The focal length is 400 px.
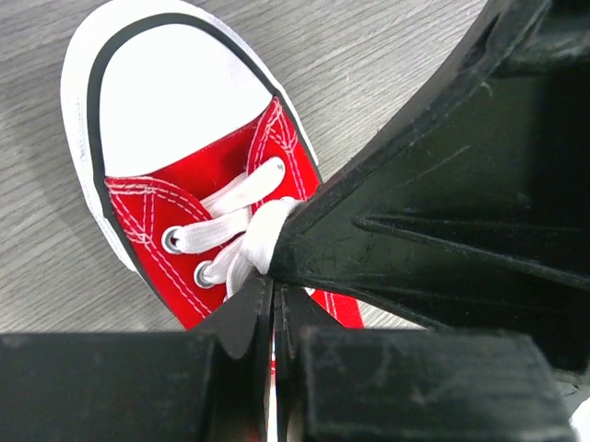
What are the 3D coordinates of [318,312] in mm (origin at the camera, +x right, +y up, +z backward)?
(6, -22, -96)

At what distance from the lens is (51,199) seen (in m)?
0.150

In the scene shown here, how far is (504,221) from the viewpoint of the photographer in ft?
0.267

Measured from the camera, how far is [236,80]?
136mm

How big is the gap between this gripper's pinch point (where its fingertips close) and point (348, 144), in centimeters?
9.8

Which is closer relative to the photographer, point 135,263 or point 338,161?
point 135,263

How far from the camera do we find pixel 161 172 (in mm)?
127

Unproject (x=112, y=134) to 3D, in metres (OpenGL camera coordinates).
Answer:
(-0.056, 0.026, -0.119)

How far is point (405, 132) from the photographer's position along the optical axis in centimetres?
7.6

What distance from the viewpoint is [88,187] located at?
12.6 cm

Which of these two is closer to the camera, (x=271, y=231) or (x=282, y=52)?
(x=271, y=231)

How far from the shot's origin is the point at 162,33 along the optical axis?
0.119 meters

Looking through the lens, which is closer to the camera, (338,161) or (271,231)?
(271,231)

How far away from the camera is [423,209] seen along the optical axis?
3.43 inches

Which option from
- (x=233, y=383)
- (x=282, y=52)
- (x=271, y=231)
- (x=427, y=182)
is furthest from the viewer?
(x=282, y=52)

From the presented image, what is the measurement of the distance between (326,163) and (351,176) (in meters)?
0.125

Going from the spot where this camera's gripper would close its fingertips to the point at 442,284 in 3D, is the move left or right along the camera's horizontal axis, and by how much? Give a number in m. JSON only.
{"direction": "right", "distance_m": 0.044}

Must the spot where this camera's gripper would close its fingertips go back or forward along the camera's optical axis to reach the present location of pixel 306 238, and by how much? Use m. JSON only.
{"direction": "back", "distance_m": 0.046}

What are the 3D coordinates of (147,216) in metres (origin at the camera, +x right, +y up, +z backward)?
(-0.048, 0.001, -0.127)

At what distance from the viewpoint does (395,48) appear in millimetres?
222

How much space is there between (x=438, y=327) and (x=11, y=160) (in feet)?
0.503

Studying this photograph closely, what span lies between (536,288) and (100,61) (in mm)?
127

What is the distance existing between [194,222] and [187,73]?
4.8 centimetres

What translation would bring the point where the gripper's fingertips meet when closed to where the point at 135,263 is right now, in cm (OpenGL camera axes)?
(-4.7, 0.4, 1.1)

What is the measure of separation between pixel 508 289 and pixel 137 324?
0.484 ft

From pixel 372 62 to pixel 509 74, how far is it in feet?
0.548

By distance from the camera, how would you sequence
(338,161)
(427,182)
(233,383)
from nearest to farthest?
(233,383)
(427,182)
(338,161)
